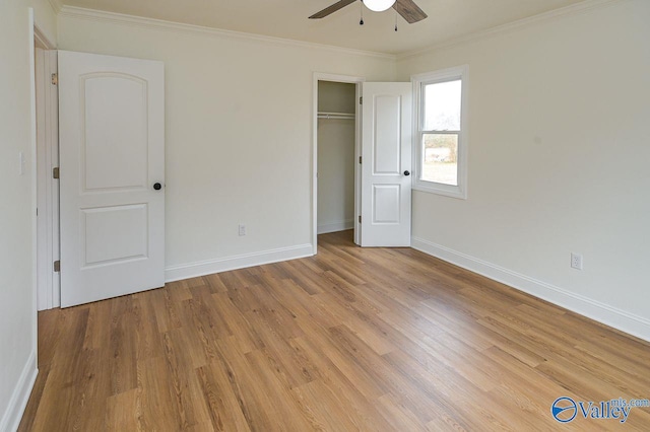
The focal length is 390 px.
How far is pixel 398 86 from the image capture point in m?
4.93

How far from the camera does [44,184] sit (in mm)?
3201

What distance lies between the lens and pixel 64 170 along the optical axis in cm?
324

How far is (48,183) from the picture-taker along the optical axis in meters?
3.22

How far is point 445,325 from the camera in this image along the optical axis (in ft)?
9.96

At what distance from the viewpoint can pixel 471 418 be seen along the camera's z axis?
2010 millimetres

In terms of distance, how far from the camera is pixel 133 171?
3.53 meters

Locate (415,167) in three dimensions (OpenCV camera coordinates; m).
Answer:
(1.18, -0.62, 5.05)

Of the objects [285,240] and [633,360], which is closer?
[633,360]

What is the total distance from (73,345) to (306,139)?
3081 millimetres

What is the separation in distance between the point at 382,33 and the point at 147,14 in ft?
7.42

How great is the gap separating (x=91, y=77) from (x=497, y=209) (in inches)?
155

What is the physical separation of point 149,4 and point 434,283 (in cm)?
358

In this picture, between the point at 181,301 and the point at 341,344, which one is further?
the point at 181,301

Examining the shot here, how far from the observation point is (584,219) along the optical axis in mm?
3217

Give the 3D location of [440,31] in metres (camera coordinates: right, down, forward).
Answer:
(1.17, -1.87, 3.97)

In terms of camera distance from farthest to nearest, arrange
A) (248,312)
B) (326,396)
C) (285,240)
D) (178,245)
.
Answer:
(285,240) → (178,245) → (248,312) → (326,396)

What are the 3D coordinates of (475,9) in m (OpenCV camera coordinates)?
(1.28, -1.75, 3.30)

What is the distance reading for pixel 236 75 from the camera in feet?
13.5

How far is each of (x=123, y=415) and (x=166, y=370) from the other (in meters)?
0.41

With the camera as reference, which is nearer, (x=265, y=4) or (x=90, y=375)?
(x=90, y=375)

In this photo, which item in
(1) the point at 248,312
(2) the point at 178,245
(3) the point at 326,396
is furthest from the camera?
(2) the point at 178,245

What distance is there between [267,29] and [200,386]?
3338 millimetres
